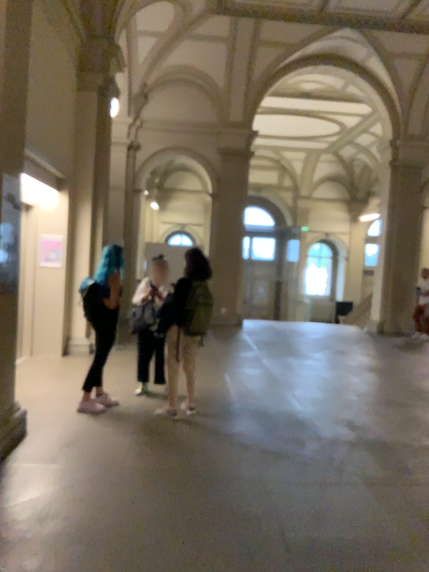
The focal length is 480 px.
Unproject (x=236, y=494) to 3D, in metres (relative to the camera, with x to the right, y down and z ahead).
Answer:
(0.14, 1.40, 3.23)

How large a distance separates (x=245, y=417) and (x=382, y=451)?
1301 millimetres

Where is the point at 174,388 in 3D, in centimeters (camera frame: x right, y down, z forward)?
(-41, 105, 485)

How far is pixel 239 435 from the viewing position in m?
4.30

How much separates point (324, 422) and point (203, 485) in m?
1.81

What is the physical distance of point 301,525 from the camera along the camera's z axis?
2883 mm

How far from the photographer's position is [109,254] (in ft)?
15.8

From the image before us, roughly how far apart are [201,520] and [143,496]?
0.46 m

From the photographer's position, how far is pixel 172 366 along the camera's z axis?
4.82 metres

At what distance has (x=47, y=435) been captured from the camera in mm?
3996

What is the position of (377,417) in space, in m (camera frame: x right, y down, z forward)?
(1.65, 1.36, 4.93)

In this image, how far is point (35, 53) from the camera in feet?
16.0

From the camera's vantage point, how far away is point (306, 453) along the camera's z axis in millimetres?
3975

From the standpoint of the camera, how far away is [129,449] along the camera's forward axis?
3855 mm

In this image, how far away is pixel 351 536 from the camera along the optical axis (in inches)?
110

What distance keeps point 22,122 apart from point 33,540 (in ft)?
9.34

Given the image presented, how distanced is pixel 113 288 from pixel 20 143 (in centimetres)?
161
